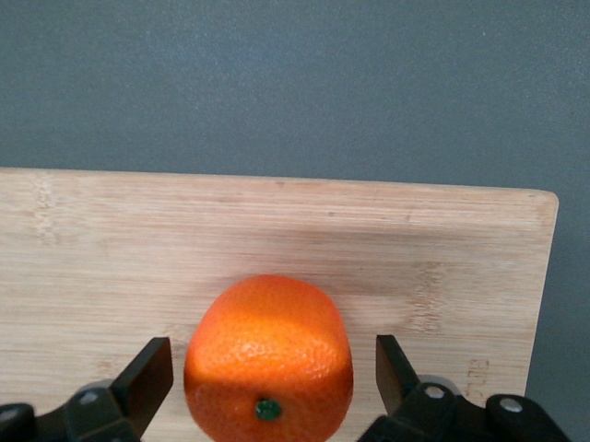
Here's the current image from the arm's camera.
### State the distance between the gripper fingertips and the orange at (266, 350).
1.9 inches

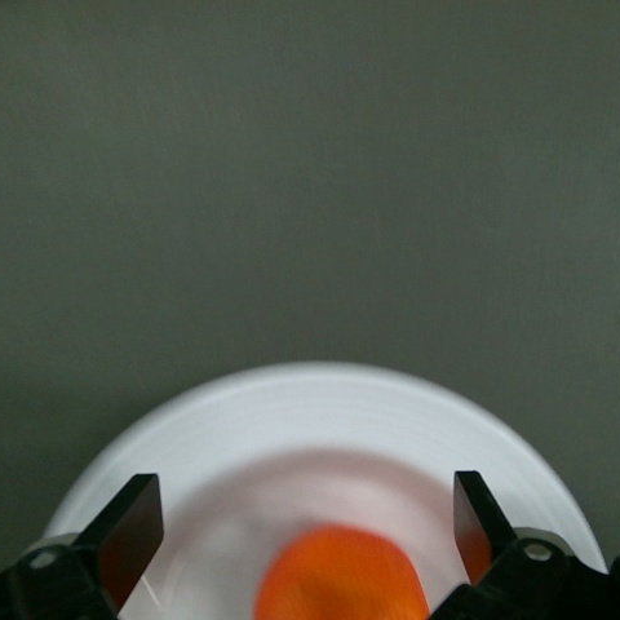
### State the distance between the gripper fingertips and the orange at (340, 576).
2.0 inches

